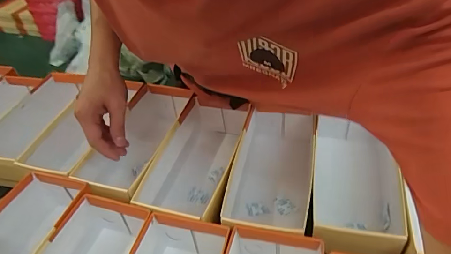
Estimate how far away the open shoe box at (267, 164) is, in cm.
59.7
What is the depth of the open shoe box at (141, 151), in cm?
68.9
